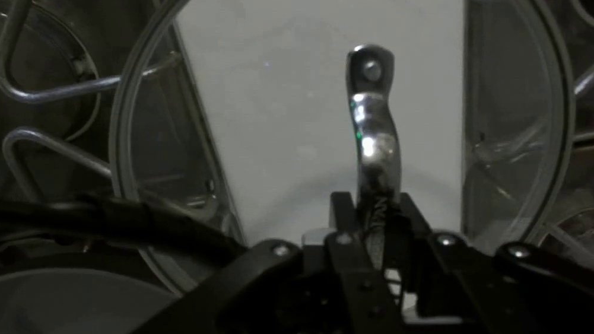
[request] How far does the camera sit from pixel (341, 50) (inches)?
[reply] 11in
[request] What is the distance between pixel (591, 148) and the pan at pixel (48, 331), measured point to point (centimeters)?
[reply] 40cm
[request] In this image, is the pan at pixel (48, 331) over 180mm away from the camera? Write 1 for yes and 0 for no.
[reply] 1
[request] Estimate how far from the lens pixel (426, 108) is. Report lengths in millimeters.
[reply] 293mm
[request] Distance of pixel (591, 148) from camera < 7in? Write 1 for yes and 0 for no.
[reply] 0
